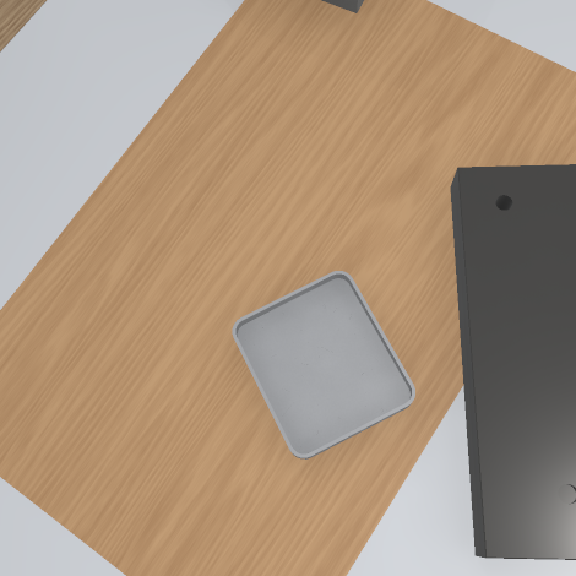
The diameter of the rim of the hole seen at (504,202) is 1 centimeter.
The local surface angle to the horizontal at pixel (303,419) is 0°.
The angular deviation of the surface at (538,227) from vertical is 90°.
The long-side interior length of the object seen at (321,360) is 8 centimeters.
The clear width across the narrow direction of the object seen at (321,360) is 7 centimeters.
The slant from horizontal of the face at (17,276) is 1°.
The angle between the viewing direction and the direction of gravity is 18°.
